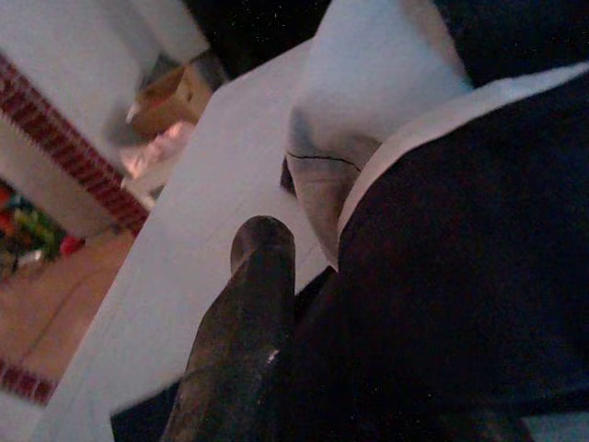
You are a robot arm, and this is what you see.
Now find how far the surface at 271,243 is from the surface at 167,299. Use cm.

21.4 cm

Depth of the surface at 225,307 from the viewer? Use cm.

6.6 cm

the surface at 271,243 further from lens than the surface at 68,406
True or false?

False

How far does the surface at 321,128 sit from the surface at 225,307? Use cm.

4.3 cm

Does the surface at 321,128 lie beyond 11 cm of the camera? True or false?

False

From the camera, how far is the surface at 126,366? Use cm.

24.5 cm

